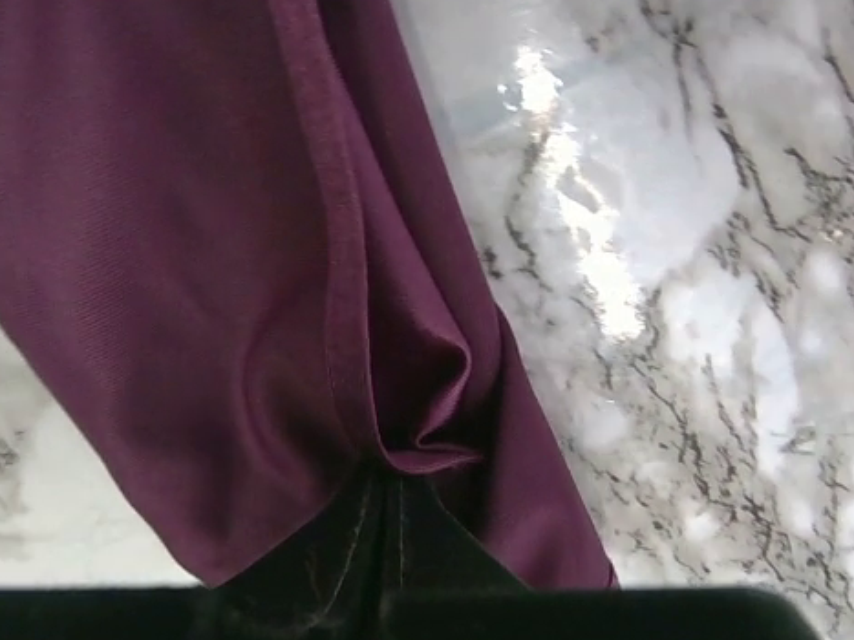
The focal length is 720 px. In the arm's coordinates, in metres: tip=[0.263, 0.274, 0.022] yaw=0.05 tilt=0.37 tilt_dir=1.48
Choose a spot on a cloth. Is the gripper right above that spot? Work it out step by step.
Cloth: pixel (161, 139)
Going straight down, the gripper lands at: (390, 451)
Offset right in the image ≈ -0.037 m
Offset up in the image ≈ 0.066 m
Image right, in the arm's axes = (cos(yaw), sin(yaw)) = (cos(0.05), sin(0.05)) = (0.999, 0.050)
Image up, in the arm's axes = (-sin(yaw), cos(yaw)) = (-0.050, 0.999)
Move = offset right × image right + offset up × image up = -0.037 × (0.999, 0.050) + 0.066 × (-0.050, 0.999) = (-0.040, 0.064) m
Target = tip + move = (0.263, 0.274) + (-0.040, 0.064) = (0.223, 0.338) m
Length of the move = √((-0.040)² + 0.064²) = 0.075 m
Lined up (within 0.02 m)? 0.075 ≥ 0.02, so no
